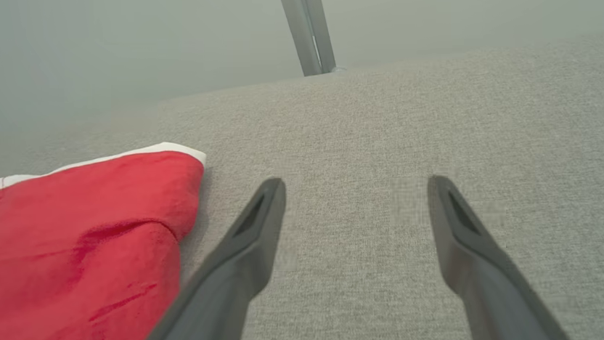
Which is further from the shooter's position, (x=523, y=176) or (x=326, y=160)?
(x=326, y=160)

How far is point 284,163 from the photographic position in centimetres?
28.1

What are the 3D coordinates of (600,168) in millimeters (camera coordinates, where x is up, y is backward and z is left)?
(0, -196, -180)

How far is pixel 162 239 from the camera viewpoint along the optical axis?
0.211 metres

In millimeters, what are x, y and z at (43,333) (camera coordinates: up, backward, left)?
(-74, -175, 117)

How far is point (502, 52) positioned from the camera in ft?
1.164

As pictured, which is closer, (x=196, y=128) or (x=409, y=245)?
(x=409, y=245)

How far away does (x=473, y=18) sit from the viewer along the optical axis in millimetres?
616

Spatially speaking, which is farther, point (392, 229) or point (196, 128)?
point (196, 128)

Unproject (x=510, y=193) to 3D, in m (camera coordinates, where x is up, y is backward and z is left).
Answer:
(-0.014, -0.200, -0.123)

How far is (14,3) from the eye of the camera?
2.543 feet

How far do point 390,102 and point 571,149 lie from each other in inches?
5.79

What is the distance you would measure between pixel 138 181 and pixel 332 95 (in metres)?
0.198

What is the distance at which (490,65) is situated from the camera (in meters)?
0.336

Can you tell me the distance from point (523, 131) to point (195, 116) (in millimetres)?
320

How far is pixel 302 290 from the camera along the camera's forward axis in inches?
7.57

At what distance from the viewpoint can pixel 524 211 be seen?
0.617 ft

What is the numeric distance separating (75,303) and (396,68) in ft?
1.126

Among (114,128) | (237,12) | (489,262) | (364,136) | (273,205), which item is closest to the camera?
(489,262)

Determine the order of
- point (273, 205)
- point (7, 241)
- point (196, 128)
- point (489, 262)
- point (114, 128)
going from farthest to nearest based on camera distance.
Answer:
point (114, 128)
point (196, 128)
point (7, 241)
point (273, 205)
point (489, 262)

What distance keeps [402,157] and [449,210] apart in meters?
0.167

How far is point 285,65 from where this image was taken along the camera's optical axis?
2.460 ft

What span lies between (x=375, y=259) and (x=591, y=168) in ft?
0.473
